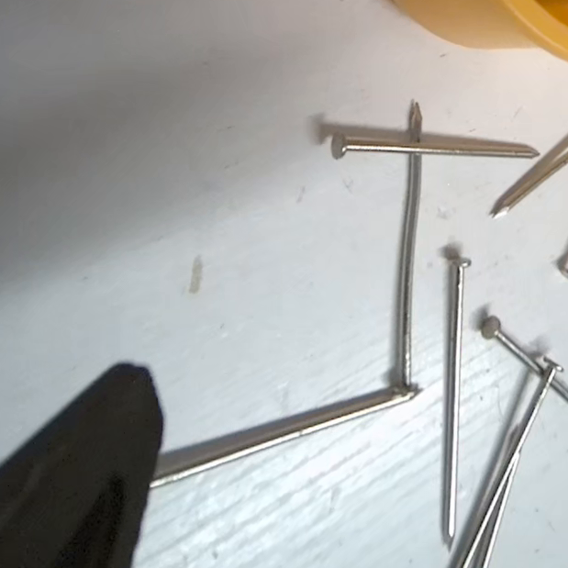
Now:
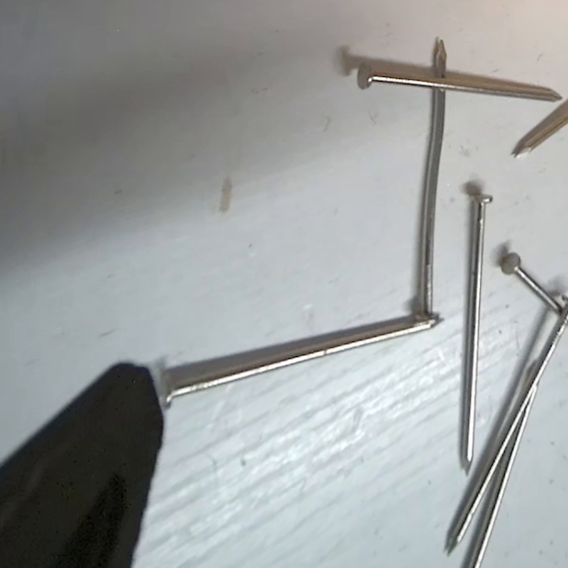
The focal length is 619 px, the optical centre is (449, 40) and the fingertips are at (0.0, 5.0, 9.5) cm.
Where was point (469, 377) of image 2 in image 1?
[450, 447]
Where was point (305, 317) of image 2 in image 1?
[279, 396]
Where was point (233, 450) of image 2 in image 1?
[205, 543]
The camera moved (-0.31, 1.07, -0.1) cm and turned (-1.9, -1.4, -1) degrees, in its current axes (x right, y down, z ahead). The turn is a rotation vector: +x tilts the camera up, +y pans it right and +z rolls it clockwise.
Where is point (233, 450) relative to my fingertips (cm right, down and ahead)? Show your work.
Same point in image 1: (205, 543)
Lens distortion: small, but non-square pixels can throw off triangulation
Depth: about 14.9 cm
Right of the camera: about -5.2 cm
Down from the camera: about 9.3 cm
From the fingertips = (right, down, depth) - fingertips = (-5.2, 9.3, 14.9) - (0.0, 5.0, 9.5) = (-5.2, 4.3, 5.4) cm
Between the fingers? no
